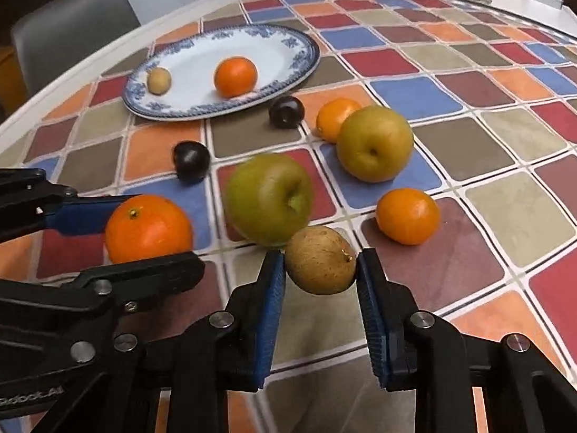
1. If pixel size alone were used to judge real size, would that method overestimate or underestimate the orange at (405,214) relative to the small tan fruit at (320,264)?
Underestimate.
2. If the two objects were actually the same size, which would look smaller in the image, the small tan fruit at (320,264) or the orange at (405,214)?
The orange.
